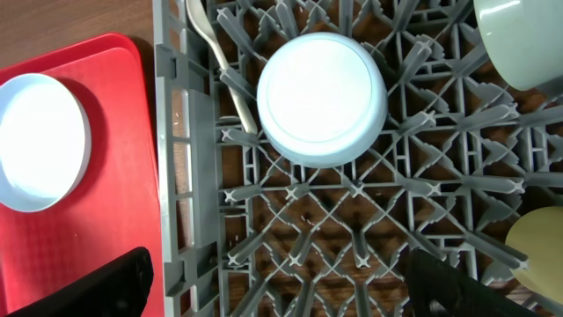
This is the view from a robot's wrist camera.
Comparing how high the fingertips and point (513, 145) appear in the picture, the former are lower.
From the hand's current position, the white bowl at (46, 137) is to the left.
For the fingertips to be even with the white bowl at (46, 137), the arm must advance 29.1 cm.
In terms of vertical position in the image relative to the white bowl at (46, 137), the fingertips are further down.
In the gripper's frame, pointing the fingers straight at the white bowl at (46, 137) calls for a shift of 32.3 cm left and 6.6 cm down.
